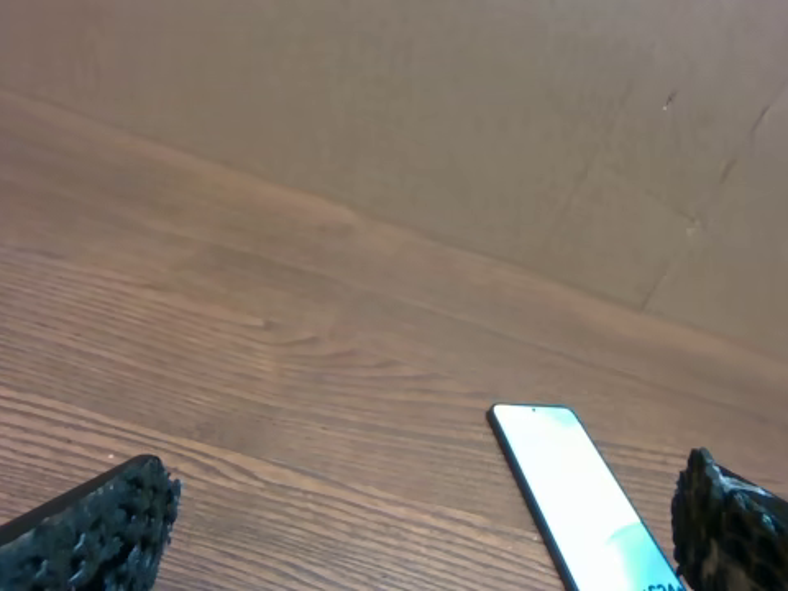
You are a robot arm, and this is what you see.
Could you estimate how far the phone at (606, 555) is from the camera in cm? Answer: Around 30.9 cm.
From the jaws, how far left or right is the phone in cm? Answer: Right by 10.2 cm.
As the gripper's camera sees it, which way, up or down, to aim at the phone? Answer: Down.
